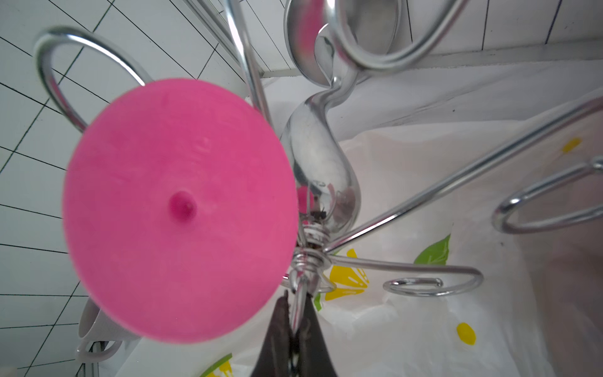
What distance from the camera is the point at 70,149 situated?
385mm

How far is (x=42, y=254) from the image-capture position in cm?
39.2

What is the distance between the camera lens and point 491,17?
0.226 m

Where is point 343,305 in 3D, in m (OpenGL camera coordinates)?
(0.052, -0.112, -0.215)

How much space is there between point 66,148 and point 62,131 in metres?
0.028

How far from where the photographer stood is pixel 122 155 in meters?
0.064

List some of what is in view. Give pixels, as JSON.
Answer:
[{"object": "pink cup", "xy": [179, 208]}, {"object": "metal mug rack", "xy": [310, 258]}]

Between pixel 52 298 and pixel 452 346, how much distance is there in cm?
65.7

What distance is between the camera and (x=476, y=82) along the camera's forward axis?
23.6cm

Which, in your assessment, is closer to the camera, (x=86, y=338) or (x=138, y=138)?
(x=138, y=138)

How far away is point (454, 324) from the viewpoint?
169mm

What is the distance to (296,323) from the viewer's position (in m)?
0.075

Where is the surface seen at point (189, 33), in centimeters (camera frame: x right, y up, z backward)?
(-23.2, 32.1, -47.0)

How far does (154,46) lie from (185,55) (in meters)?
0.059

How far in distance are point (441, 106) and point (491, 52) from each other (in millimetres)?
79

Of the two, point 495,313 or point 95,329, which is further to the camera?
point 95,329

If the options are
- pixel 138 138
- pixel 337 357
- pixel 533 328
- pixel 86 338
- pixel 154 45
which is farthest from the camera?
pixel 154 45

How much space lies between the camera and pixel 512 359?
0.146m
